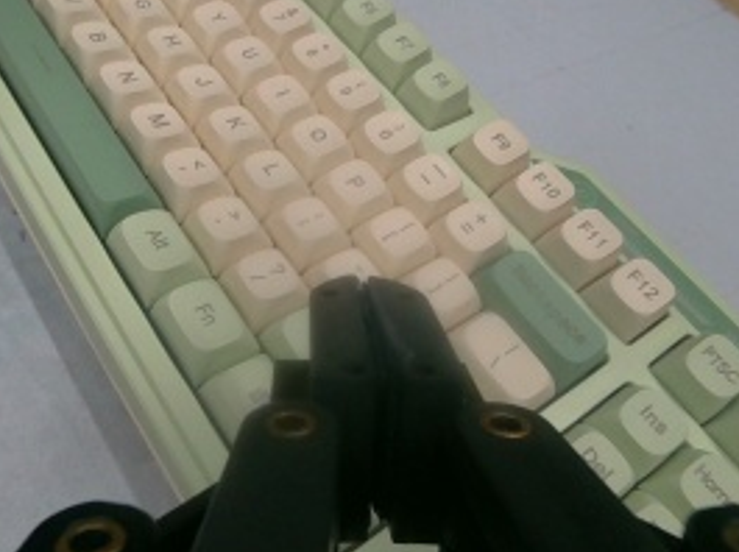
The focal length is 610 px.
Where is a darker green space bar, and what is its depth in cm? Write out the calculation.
Pixel: (98, 168)
Edges: (25, 110), (77, 77)
Apparent span = sqrt((77 - 25)**2 + (110 - 77)**2) = 62 px
Actual span ~ 1.7 cm
Distance = focal length * actual span / apparent span = 610 * 1.7 / 62 = 16.7 cm
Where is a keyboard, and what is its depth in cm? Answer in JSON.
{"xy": [246, 146], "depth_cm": 16.7}
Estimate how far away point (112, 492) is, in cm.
14.2
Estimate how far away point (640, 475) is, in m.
0.14
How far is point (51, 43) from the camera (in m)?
0.18
